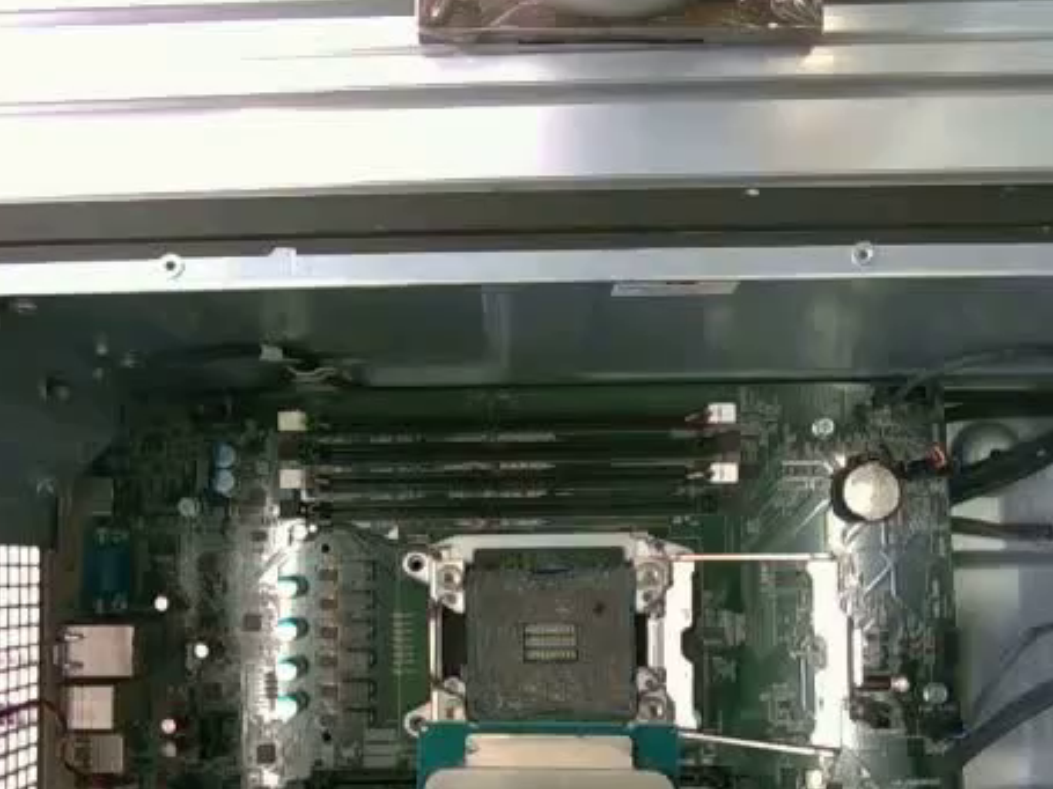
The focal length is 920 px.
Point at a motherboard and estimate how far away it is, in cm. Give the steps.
Position in the image: (264, 535)
Edges: (135, 661), (952, 661)
Span in pixels = 952 - 135 = 817 px
Actual span ≈ 28.1 cm
Distance from the camera = focal length * actual span / span in pixels = 920 * 28.1 / 817 = 31.6 cm
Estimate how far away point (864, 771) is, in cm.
31.8
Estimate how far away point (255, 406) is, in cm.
33.2
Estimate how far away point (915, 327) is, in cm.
26.4
